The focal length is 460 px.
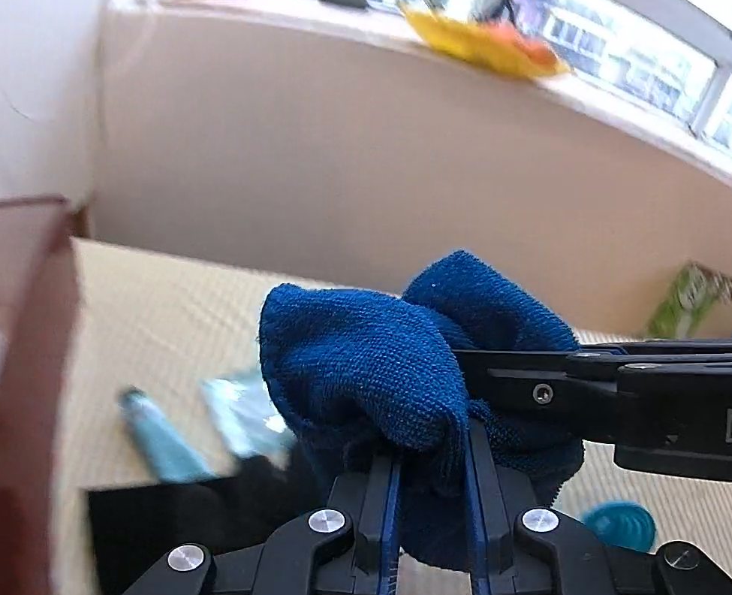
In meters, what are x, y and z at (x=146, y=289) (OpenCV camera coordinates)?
(-0.202, -0.008, 0.393)

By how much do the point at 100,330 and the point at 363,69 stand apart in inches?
18.67

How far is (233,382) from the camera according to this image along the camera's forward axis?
336 mm

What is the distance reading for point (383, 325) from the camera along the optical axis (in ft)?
0.403

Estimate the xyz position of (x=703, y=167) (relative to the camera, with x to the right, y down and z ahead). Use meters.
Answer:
(0.592, -0.242, 0.644)

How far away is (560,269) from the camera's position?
0.791 metres

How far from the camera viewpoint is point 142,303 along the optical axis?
379mm

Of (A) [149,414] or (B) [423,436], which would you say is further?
(A) [149,414]

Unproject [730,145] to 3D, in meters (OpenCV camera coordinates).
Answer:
(1.389, -0.620, 1.319)

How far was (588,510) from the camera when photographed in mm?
307

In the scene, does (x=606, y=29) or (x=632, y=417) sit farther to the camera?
(x=606, y=29)

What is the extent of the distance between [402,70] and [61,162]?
20.45 inches

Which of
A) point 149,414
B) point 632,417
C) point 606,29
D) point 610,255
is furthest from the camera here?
point 606,29

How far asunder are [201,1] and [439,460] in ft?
2.702

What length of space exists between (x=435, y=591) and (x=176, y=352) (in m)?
0.258

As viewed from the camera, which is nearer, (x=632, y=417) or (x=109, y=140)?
(x=632, y=417)

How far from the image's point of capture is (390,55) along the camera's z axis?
22.84 inches

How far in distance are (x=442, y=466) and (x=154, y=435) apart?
23.5 cm

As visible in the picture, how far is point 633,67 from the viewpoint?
1201 millimetres

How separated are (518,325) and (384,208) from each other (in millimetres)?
609

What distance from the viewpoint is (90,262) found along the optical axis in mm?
399

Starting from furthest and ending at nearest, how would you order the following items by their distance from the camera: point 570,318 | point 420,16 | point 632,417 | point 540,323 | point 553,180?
1. point 570,318
2. point 553,180
3. point 420,16
4. point 540,323
5. point 632,417

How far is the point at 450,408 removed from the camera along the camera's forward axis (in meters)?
0.103
